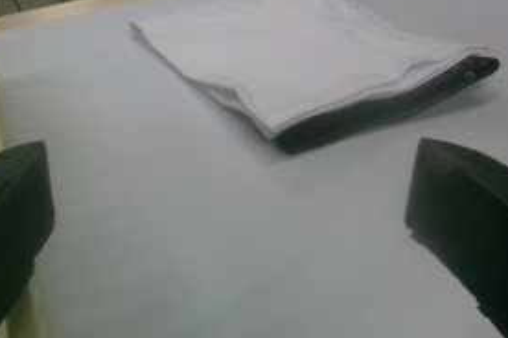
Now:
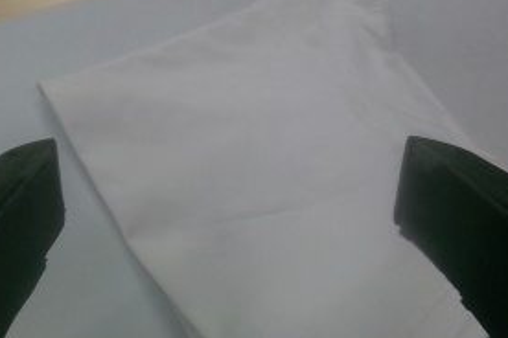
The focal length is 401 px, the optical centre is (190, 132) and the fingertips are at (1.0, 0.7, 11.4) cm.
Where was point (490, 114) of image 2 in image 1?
[429, 27]
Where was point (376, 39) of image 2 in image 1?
out of view
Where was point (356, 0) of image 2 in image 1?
out of view
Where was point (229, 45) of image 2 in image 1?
[245, 6]
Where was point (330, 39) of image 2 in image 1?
out of view
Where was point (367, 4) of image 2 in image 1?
out of view
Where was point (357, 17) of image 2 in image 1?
out of view
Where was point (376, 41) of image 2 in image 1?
out of view
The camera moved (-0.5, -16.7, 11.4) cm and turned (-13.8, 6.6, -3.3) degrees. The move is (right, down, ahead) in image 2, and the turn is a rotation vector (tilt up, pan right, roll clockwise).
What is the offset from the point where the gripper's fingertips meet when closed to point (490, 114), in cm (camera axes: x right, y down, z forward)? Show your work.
Same point in image 1: (429, 27)
Lens distortion: small
Without the rotation = (429, 27) rotated by (13.8, -6.6, 3.3) degrees = (397, -61)
Parallax in y = -61 - 114 = -175 px
Pixels from centre = -61 - 132 = -193 px
Depth = (focal length · move down - pixels from centre · move ahead) / parallax = (401 · (-16.7) - (-193) · 11.4) / (-175) = (-6696.7 - (-2200.2)) / (-175) = -4496.5 / (-175) = 25.7 cm
Right of the camera ≈ 19.5 cm
Down from the camera ≈ -1.2 cm
Offset = (right, down, depth) - fingertips = (19.5, -1.2, 25.7) - (1.0, 0.7, 11.4) = (18.5, -1.9, 14.3) cm
Would closing now pinch that exact spot? no
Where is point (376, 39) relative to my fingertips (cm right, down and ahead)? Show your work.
Same point in image 1: out of view, so can't triangulate
Depth ≈ 27.5 cm
Right of the camera = (x - centre x) · depth / focal length = (376 - 190) · 27.5 / 401 = 12.8 cm
Down from the camera = (y - centre y) · depth / focal length = (39 - 132) · 27.5 / 401 = -6.4 cm
Offset = (right, down, depth) - fingertips = (12.8, -6.4, 27.5) - (1.0, 0.7, 11.4) = (11.8, -7.1, 16.1) cm
Would closing now pinch that exact spot? no
